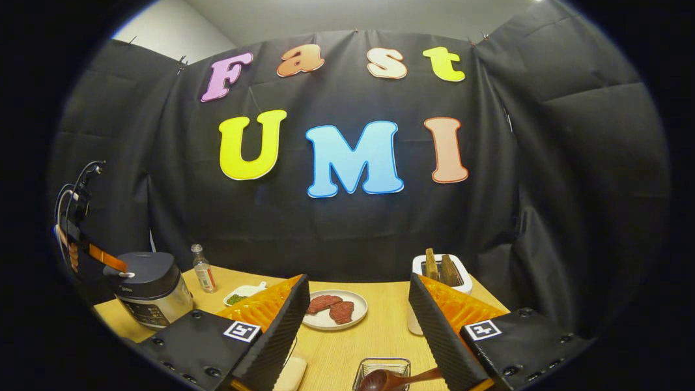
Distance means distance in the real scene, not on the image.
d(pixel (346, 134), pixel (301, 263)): 59 centimetres
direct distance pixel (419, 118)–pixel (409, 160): 21 centimetres
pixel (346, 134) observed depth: 75 centimetres
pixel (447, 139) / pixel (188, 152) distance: 116 centimetres
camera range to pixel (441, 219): 74 centimetres
